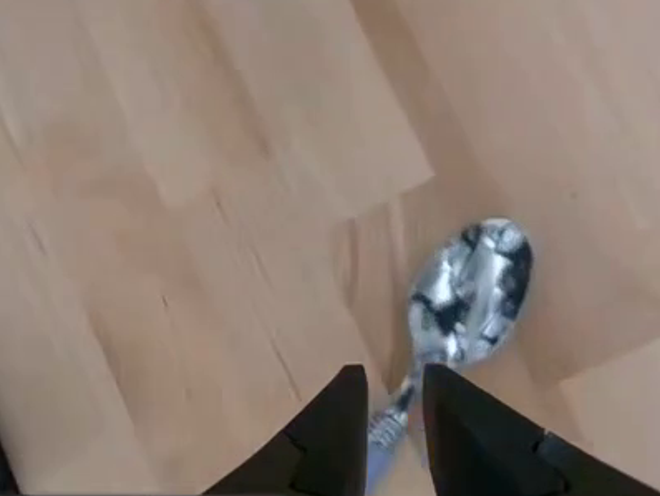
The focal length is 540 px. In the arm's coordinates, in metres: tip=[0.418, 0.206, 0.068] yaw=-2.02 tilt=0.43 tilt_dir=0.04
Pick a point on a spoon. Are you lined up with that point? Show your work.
Spoon: pixel (471, 287)
Going straight down, the gripper lands at: (427, 355)
Gap right in the picture ≈ 0.014 m
Gap up in the picture ≈ 0.021 m
Picture right, in the arm's axes = (cos(yaw), sin(yaw)) = (cos(-2.02), sin(-2.02)) = (-0.434, -0.901)
Picture up, in the arm's axes = (-sin(yaw), cos(yaw)) = (0.901, -0.434)
Move = gap right · picture right + gap up · picture up = 0.014 · (-0.434, -0.901) + 0.021 · (0.901, -0.434) = (0.013, -0.022) m
Target = tip + move = (0.418, 0.206) + (0.013, -0.022) = (0.431, 0.184) m
Distance to move = √(0.013² + (-0.022)²) = 0.026 m
Lined up (within 0.02 m)? 0.026 ≥ 0.02, so no
